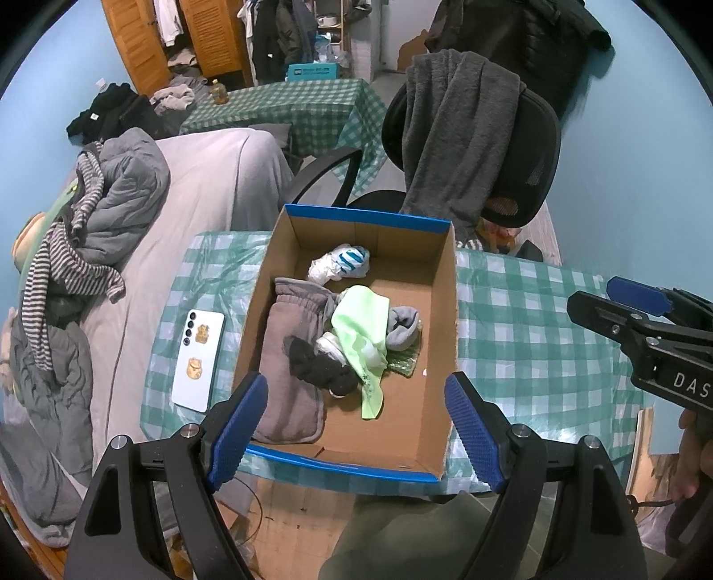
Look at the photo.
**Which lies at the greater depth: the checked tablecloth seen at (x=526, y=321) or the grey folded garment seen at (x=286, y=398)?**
the checked tablecloth

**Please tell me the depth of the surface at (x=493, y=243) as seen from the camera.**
35.4 inches

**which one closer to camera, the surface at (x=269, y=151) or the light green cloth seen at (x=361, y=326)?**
the light green cloth seen at (x=361, y=326)

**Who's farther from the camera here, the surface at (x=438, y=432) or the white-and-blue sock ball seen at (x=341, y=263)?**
the white-and-blue sock ball seen at (x=341, y=263)

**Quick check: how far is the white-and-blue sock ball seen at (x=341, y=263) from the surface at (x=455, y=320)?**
7.0 inches

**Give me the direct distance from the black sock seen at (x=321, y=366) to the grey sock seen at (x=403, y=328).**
4.6 inches

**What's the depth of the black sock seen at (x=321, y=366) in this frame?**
12.2 inches

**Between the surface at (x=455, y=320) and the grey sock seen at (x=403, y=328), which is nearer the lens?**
the surface at (x=455, y=320)

